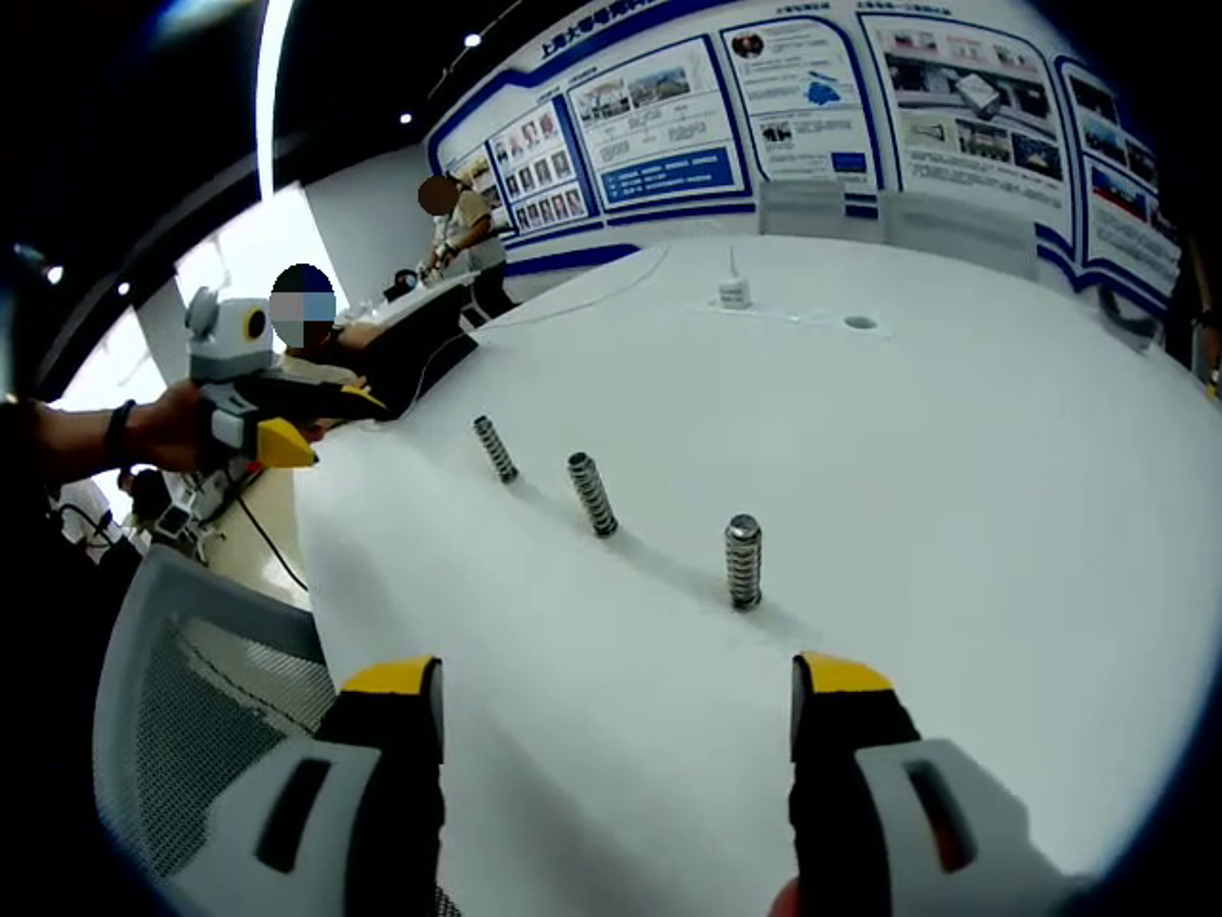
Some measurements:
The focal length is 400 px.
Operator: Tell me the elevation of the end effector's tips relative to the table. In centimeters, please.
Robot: 5.8 cm
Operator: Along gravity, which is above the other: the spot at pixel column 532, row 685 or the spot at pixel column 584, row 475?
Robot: the spot at pixel column 584, row 475
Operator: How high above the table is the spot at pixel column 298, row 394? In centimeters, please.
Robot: 14.0 cm
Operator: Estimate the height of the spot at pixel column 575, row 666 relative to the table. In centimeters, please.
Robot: 0.0 cm
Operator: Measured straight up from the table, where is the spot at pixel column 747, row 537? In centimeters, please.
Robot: 5.6 cm
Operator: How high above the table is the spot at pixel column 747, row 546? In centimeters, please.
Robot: 5.1 cm
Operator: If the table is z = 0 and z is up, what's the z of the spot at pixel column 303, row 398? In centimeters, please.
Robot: 13.4 cm
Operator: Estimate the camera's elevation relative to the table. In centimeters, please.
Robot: 18.3 cm
